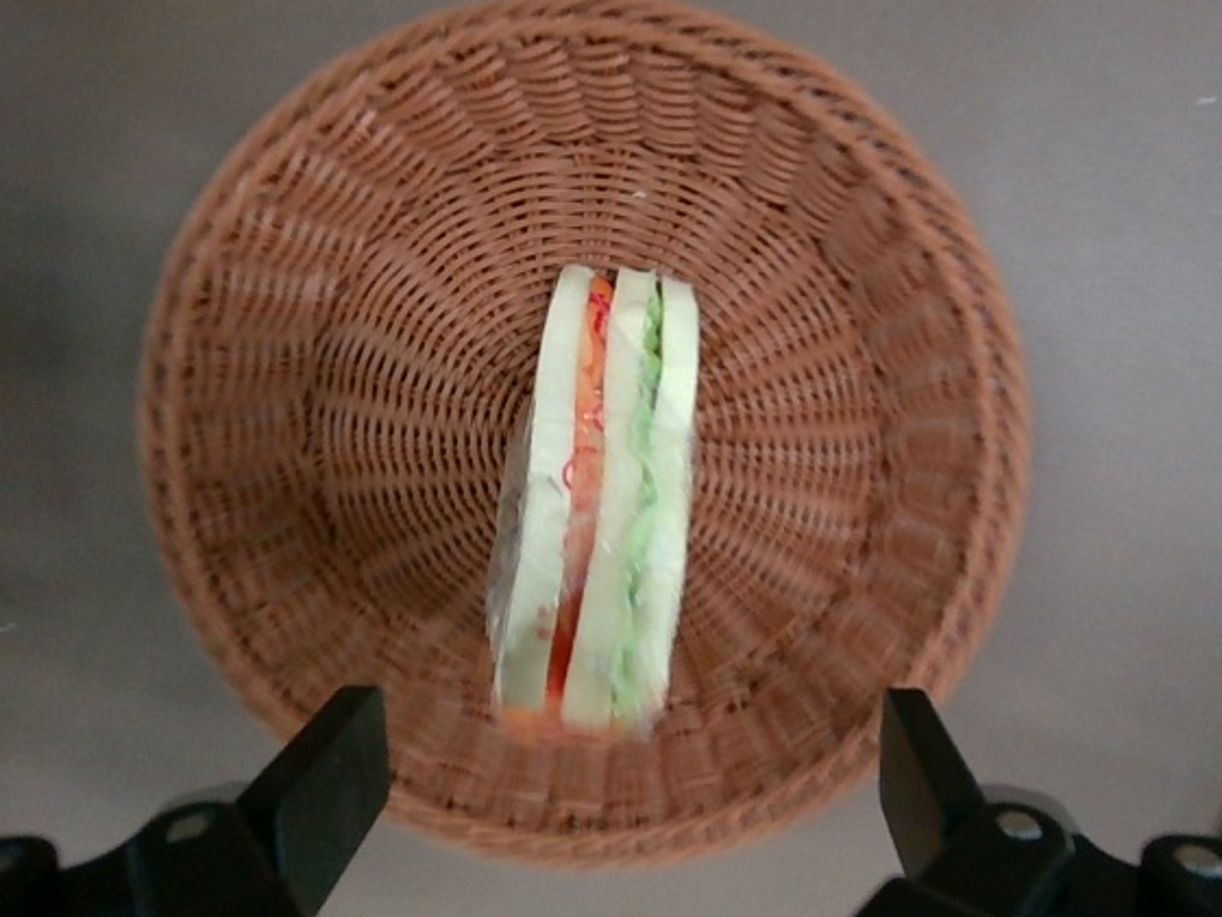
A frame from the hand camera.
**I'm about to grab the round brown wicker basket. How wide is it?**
About 0.290 meters

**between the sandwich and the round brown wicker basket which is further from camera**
The round brown wicker basket

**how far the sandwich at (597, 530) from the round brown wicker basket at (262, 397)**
About 0.151 meters

